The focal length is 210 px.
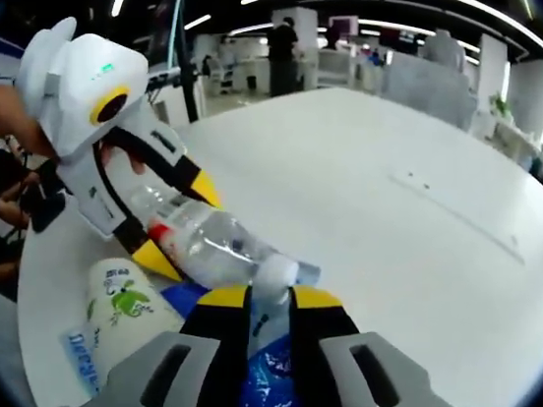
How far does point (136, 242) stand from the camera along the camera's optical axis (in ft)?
0.41

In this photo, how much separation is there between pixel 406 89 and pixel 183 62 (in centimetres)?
98.8

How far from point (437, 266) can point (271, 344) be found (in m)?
0.18

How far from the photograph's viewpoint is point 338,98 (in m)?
0.63

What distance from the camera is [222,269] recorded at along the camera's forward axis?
0.13m

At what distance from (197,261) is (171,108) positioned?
1.82 metres

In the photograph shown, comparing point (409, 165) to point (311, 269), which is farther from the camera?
point (409, 165)

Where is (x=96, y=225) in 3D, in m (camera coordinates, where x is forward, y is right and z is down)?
(0.107, -0.122, 0.017)

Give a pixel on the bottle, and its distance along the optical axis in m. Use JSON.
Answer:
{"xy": [212, 239], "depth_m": 0.134}

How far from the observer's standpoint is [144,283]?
10.4cm

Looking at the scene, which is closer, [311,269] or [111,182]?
[311,269]

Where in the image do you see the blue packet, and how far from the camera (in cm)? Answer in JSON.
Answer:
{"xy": [267, 368], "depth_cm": 8.9}

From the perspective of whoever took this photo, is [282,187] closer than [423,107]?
Yes

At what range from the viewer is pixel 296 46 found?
2.71 metres

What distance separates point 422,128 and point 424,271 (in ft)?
1.59

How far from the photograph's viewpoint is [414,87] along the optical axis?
28.63 inches

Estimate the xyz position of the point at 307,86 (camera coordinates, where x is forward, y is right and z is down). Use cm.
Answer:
(311.6, 62.8, -199.7)

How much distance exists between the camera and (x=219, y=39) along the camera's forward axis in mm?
3701

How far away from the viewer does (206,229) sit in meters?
0.14
